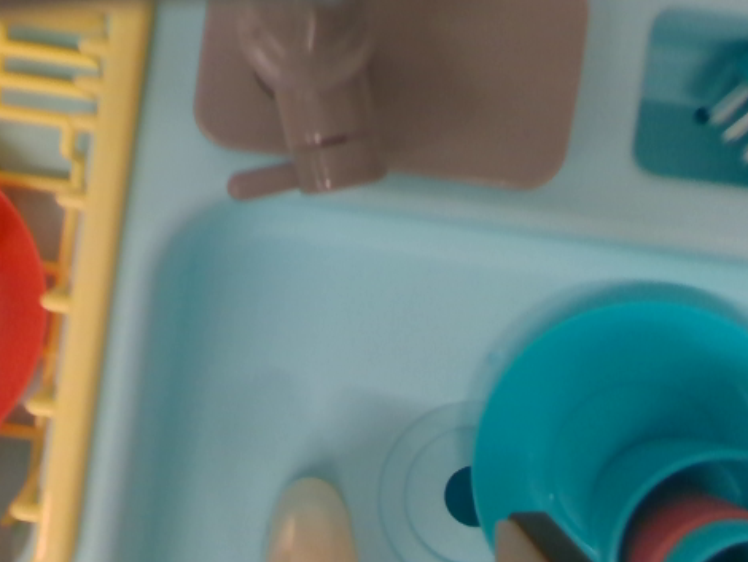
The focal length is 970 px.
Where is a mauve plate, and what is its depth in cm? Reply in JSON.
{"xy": [487, 69], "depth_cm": 21.7}
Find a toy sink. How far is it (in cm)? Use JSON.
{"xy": [266, 339], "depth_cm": 29.6}
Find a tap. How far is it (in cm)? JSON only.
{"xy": [315, 85], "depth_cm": 17.6}
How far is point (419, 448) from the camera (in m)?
0.297
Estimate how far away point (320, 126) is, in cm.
18.2
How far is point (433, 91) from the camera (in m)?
0.217
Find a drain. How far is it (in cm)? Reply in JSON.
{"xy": [449, 491], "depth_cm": 29.7}
